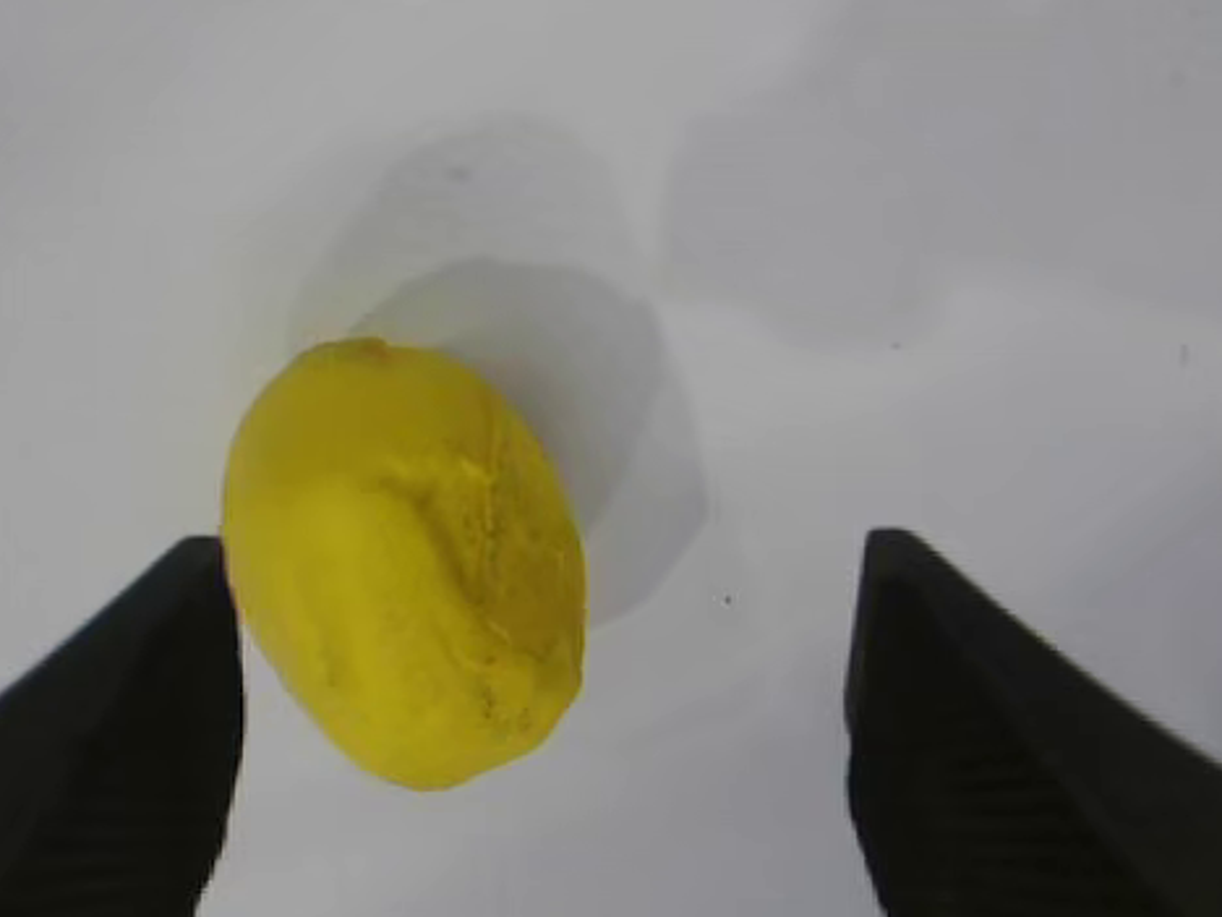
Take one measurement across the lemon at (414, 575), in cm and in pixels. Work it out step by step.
True size ≈ 6.9 cm
Edges: (304, 353), (507, 760)
Apparent size = √((507 - 304)² + (760 - 353)²) = 455 px
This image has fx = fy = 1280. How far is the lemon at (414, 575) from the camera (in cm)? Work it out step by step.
Distance from the camera = focal length × true size / apparent size = 1280 × 6.9 / 455 = 19.4 cm
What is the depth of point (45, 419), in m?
0.212
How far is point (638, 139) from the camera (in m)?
0.218
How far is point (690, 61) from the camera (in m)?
0.216
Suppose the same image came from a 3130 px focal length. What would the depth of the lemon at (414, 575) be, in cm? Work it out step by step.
Distance from the camera = focal length × true size / apparent size = 3130 × 6.9 / 455 = 47.5 cm
